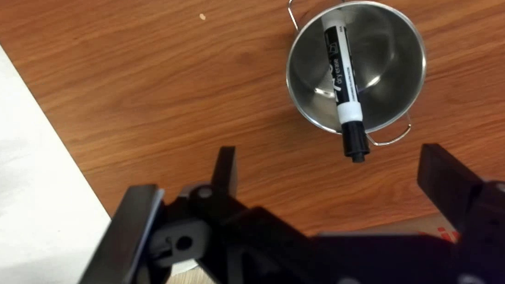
Q: Estimate depth: the marker at (355,146). No need to be exact.
A: It's about 10 inches away.
